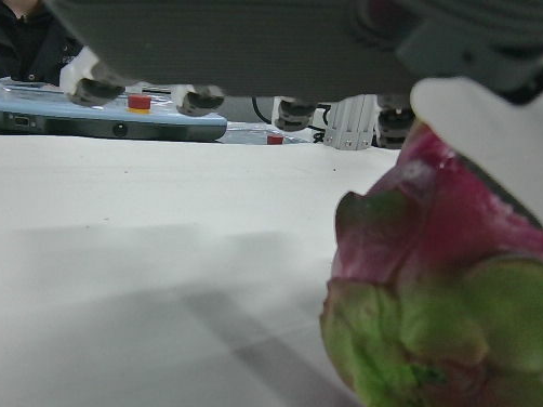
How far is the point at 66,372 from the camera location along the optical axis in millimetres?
162

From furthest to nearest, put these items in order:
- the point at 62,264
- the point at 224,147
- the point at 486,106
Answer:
the point at 224,147, the point at 62,264, the point at 486,106

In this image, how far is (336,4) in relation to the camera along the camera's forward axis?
0.273 ft

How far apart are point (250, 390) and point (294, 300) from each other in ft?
0.243

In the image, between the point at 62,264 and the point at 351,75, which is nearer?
the point at 351,75

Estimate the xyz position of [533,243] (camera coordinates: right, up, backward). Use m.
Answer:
(0.059, -0.009, -0.115)

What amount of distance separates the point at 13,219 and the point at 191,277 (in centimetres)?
11.6

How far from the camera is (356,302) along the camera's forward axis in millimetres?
131

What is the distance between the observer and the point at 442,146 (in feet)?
0.411

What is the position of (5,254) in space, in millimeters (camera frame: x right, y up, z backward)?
(-128, -25, -234)

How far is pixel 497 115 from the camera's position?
3.35 inches

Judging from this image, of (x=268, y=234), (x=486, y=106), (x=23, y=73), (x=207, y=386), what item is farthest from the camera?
(x=23, y=73)

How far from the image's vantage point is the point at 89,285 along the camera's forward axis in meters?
0.220

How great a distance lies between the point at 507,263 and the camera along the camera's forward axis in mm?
115

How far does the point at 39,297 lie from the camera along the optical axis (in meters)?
0.204

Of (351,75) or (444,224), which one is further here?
(444,224)

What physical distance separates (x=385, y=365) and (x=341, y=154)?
549 mm

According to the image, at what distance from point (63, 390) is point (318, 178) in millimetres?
381

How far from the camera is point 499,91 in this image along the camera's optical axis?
0.083 meters

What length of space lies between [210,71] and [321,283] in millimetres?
181

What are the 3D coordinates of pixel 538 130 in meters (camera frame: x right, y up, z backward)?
(0.042, 0.012, -0.082)

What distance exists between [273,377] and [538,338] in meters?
0.095

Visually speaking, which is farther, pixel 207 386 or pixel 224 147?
pixel 224 147
